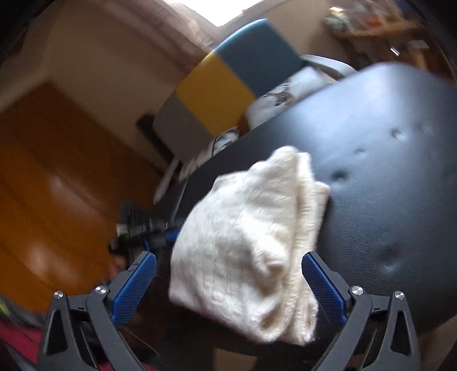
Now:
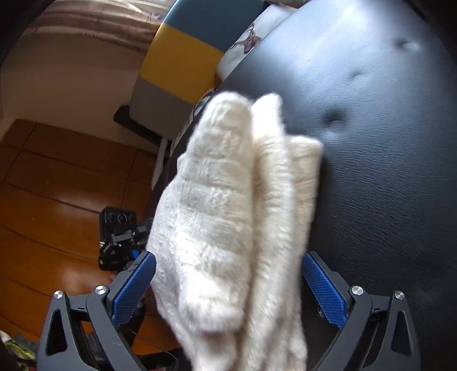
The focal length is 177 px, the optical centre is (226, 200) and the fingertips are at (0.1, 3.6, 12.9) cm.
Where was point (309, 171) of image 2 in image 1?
[320, 200]
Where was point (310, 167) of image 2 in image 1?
[322, 199]
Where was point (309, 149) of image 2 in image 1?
[324, 189]
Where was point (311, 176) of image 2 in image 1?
[322, 204]
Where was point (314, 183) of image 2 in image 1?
[323, 208]
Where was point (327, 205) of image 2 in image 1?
[328, 223]
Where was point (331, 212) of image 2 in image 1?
[331, 228]
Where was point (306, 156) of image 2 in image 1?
[321, 193]
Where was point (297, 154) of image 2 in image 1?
[318, 190]
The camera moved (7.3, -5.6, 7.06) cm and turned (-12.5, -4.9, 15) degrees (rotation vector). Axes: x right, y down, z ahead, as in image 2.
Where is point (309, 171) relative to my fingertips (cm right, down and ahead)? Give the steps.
Match in image 1: (320, 200)
Lens distortion: large, but it mostly cancels out here
With the camera's turn undone = (320, 200) rotated by (12.5, 4.9, -15) degrees = (336, 131)
Parallax in y = 131 - 171 = -40 px
Pixels from centre = 131 - 200 = -69 px
Depth = (focal length · move down - pixels from centre · move ahead) / parallax = (177 · (-5.6) - (-69) · 7.06) / (-40) = (-991.2 - (-487.14)) / (-40) = -504.06 / (-40) = 12.6 cm
Right of the camera ≈ 6.4 cm
Down from the camera ≈ -2.3 cm
From the fingertips = (right, down, depth) - fingertips = (6.4, -2.3, 12.6) - (0.1, 3.6, 12.9) = (6.3, -5.9, -0.3) cm
Between the fingers? no
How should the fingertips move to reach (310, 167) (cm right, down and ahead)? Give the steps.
Match in image 1: (322, 199)
Lens distortion: large, but it mostly cancels out here
With the camera's turn undone = (322, 199) rotated by (12.5, 4.9, -15) degrees = (338, 129)
Parallax in y = 129 - 167 = -38 px
Pixels from centre = 129 - 200 = -71 px
Depth = (focal length · move down - pixels from centre · move ahead) / parallax = (177 · (-5.6) - (-71) · 7.06) / (-38) = (-991.2 - (-501.26)) / (-38) = -489.94 / (-38) = 12.9 cm
Right of the camera ≈ 6.7 cm
Down from the camera ≈ -2.7 cm
From the fingertips = (right, down, depth) - fingertips = (6.7, -2.7, 12.9) - (0.1, 3.6, 12.9) = (6.6, -6.3, 0.0) cm
Between the fingers? no
